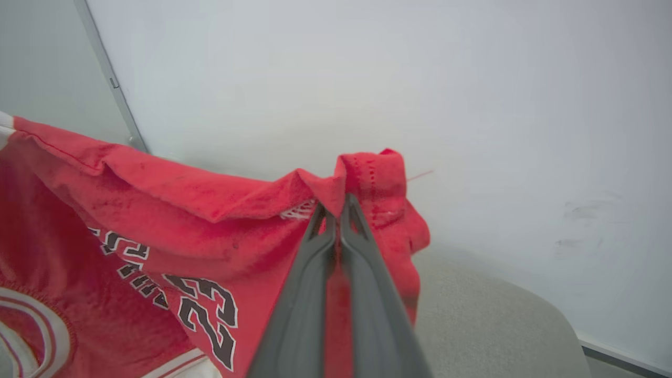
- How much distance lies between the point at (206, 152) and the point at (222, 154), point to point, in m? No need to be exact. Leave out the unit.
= 0.08
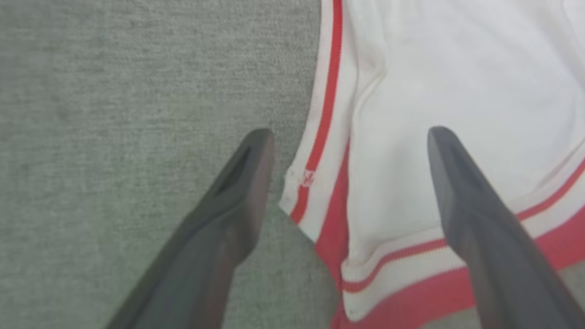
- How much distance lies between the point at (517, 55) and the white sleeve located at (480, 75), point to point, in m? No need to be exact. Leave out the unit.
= 0.02
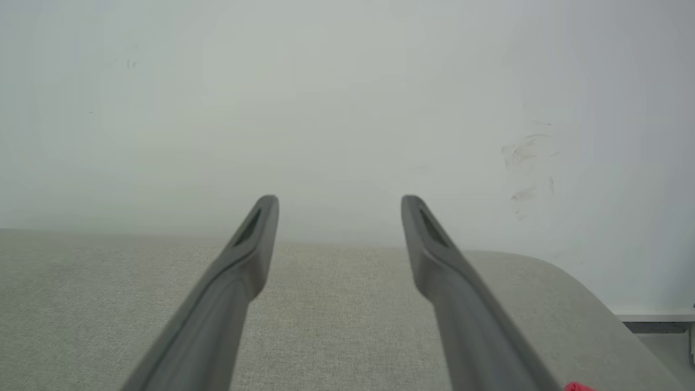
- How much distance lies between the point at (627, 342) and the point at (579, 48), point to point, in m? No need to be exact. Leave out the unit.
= 0.46
